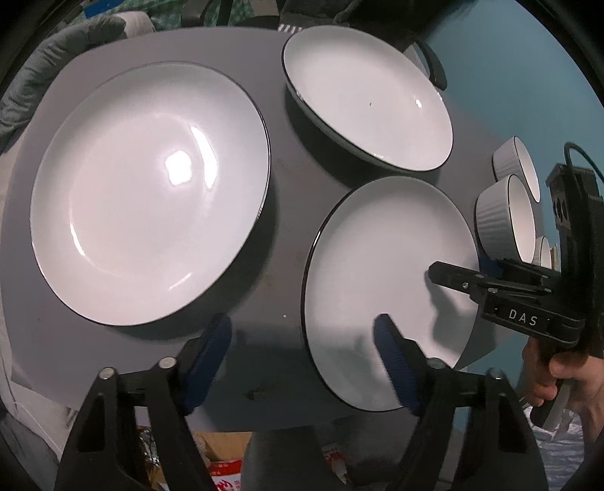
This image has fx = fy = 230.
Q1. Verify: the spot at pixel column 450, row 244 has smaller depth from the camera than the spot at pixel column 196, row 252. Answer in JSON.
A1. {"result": false}

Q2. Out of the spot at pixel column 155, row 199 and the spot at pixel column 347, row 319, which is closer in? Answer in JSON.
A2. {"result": "spot at pixel column 155, row 199"}

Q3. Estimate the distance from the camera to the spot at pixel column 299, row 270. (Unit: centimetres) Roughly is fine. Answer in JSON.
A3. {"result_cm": 16}

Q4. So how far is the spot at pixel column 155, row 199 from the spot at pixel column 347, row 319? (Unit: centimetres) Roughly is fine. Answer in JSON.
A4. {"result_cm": 16}

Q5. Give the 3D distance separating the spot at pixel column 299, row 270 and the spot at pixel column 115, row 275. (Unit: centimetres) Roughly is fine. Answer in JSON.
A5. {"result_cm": 13}

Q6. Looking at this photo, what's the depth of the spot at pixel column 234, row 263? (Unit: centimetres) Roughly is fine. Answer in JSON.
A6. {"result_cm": 14}

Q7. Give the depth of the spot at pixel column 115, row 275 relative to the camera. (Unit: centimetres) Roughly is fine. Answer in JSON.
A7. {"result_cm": 12}

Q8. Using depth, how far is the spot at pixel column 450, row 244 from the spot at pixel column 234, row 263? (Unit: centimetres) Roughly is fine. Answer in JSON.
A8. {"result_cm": 19}

